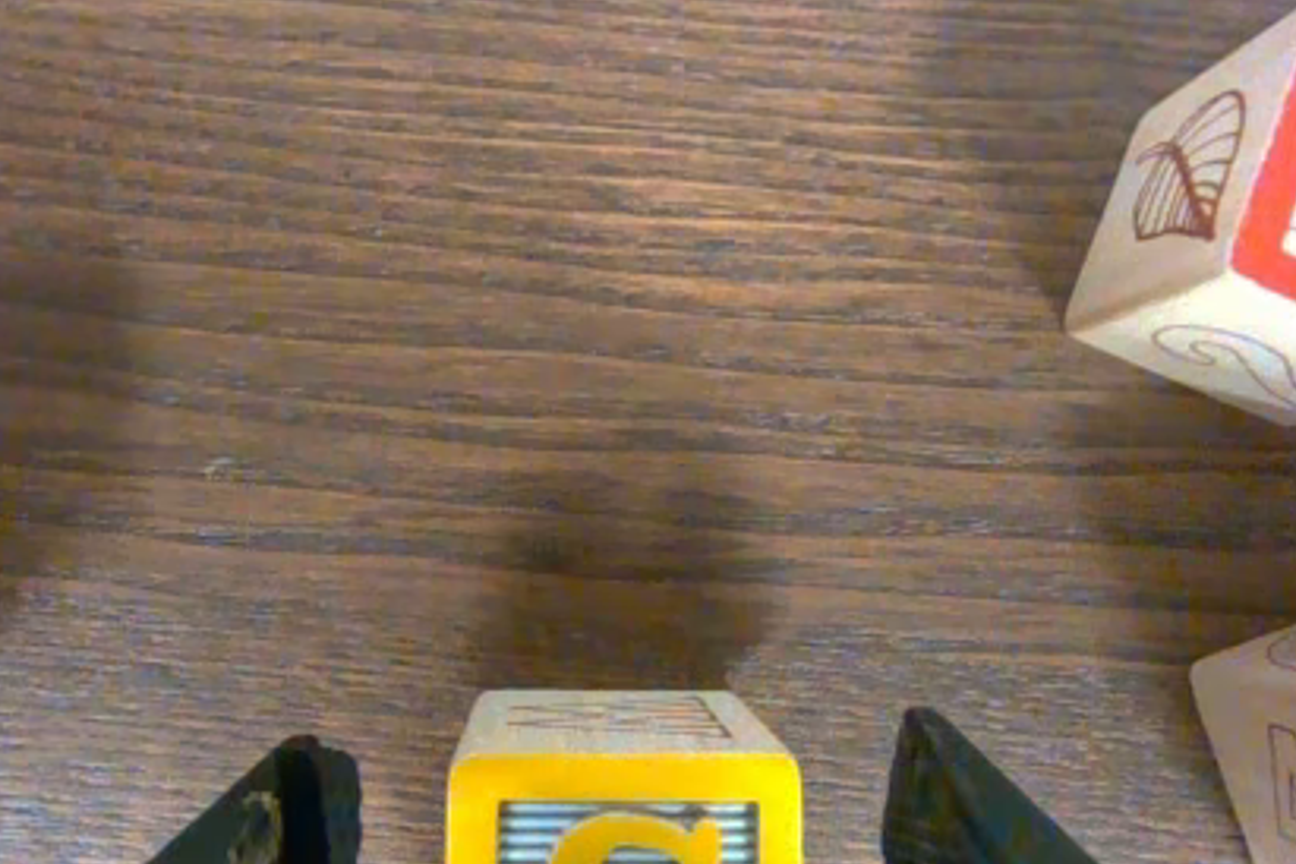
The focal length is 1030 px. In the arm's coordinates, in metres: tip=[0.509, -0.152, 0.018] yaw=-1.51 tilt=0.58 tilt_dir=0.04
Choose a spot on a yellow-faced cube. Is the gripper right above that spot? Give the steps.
Yellow-faced cube: at (622, 789)
Where the gripper would land: (573, 789)
Error right in the image ≈ 0.003 m
Error up in the image ≈ 0.004 m
Image right, in the arm's axes = (cos(yaw), sin(yaw)) = (cos(-1.51), sin(-1.51)) = (0.061, -0.998)
Image up, in the arm's axes = (-sin(yaw), cos(yaw)) = (0.998, 0.061)
Move = error right · image right + error up · image up = 0.003 · (0.061, -0.998) + 0.004 · (0.998, 0.061) = (0.004, -0.003) m
Goal = tip + move = (0.509, -0.152) + (0.004, -0.003) = (0.513, -0.155) m
Distance to move = √(0.004² + (-0.003)²) = 0.005 m
Lined up (within 0.02 m)? 0.005 < 0.02, so yes
